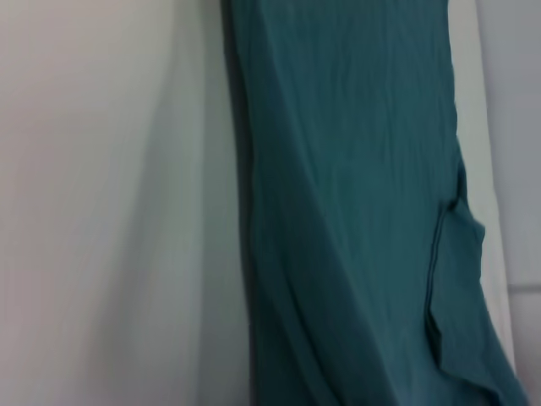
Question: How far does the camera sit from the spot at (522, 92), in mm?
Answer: The depth is 939 millimetres.

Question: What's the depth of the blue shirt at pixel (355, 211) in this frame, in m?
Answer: Roughly 0.350 metres.

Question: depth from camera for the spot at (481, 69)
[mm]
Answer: Somewhere near 986 millimetres.

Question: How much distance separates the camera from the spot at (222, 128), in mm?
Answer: About 240 millimetres.

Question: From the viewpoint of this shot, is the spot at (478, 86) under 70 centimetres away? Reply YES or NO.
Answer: NO

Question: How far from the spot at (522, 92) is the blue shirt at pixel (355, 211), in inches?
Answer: About 29.3 inches.

